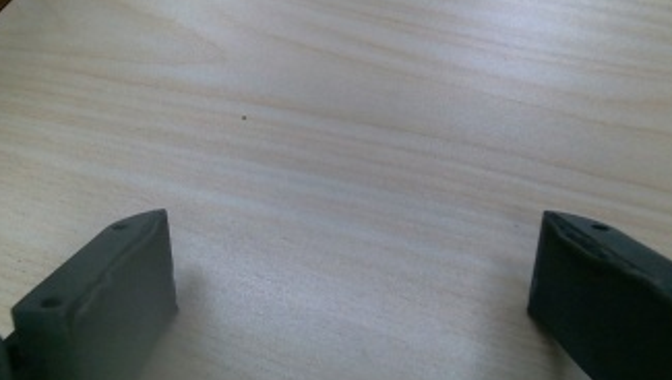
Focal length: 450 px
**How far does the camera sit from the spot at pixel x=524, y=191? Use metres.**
0.120

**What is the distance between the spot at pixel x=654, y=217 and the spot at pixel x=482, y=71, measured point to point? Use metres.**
0.061

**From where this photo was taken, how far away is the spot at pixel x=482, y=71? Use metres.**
0.141

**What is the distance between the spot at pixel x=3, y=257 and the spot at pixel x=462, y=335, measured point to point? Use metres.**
0.111

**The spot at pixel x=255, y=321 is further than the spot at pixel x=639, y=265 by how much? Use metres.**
0.034

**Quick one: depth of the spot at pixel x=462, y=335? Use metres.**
0.100

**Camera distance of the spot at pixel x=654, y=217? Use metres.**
0.117

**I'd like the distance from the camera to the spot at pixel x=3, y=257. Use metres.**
0.106

